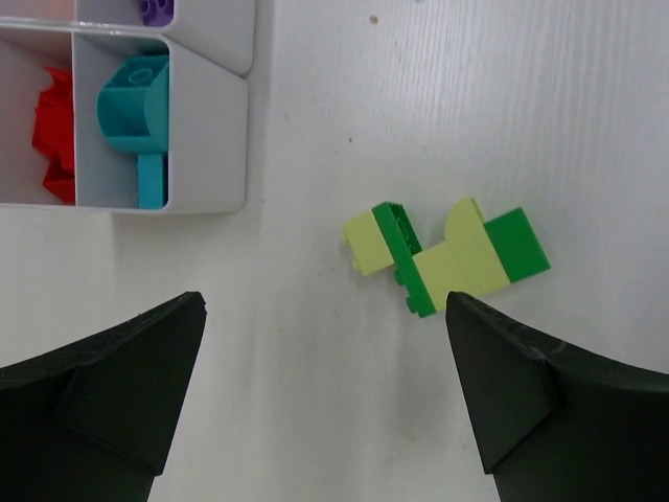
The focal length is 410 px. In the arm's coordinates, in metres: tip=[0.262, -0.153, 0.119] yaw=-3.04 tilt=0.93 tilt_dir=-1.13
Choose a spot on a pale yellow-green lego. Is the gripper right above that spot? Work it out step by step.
Pale yellow-green lego: pixel (372, 256)
Spot straight below the gripper: (400, 277)
Gap right in the image ≈ -0.007 m
Gap up in the image ≈ 0.014 m
Image right, in the arm's axes = (cos(yaw), sin(yaw)) = (cos(-3.04), sin(-3.04)) = (-0.995, -0.101)
Image up, in the arm's axes = (-sin(yaw), cos(yaw)) = (0.101, -0.995)
Move = gap right * image right + gap up * image up = -0.007 * (-0.995, -0.101) + 0.014 * (0.101, -0.995) = (0.008, -0.013) m
Goal = tip + move = (0.262, -0.153) + (0.008, -0.013) = (0.270, -0.166) m
Distance to move = sqrt(0.008^2 + (-0.013)^2) = 0.015 m
Lined up (within 0.02 m)? 0.015 < 0.02, so yes
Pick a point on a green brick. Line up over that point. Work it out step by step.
Green brick: pixel (516, 245)
Spot straight below the gripper: (400, 277)
Gap right in the image ≈ 0.064 m
Gap up in the image ≈ 0.020 m
Image right, in the arm's axes = (cos(yaw), sin(yaw)) = (cos(-3.04), sin(-3.04)) = (-0.995, -0.101)
Image up, in the arm's axes = (-sin(yaw), cos(yaw)) = (0.101, -0.995)
Move = gap right * image right + gap up * image up = 0.064 * (-0.995, -0.101) + 0.020 * (0.101, -0.995) = (-0.062, -0.026) m
Goal = tip + move = (0.262, -0.153) + (-0.062, -0.026) = (0.200, -0.179) m
Distance to move = sqrt((-0.062)^2 + (-0.026)^2) = 0.067 m
Already lined up (within 0.02 m)? 0.067 >= 0.02, so no
